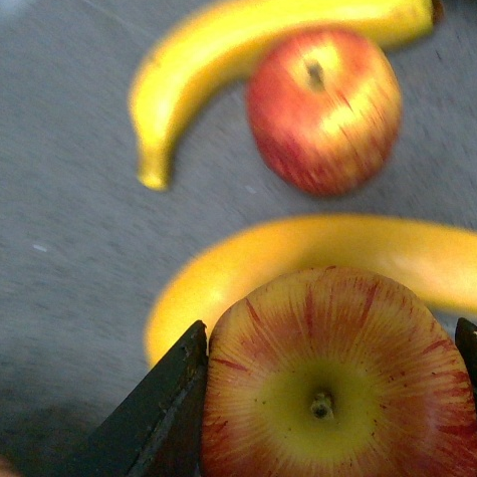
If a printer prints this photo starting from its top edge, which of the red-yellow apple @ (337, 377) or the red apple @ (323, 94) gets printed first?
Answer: The red apple.
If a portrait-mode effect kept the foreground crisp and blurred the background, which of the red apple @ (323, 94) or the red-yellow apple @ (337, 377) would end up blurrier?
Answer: The red apple.
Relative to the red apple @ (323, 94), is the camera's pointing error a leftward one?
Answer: Yes.
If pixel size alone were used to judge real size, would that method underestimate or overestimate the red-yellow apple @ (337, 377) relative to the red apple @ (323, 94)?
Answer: Overestimate.
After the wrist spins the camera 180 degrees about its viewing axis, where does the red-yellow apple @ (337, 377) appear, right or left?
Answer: Left.
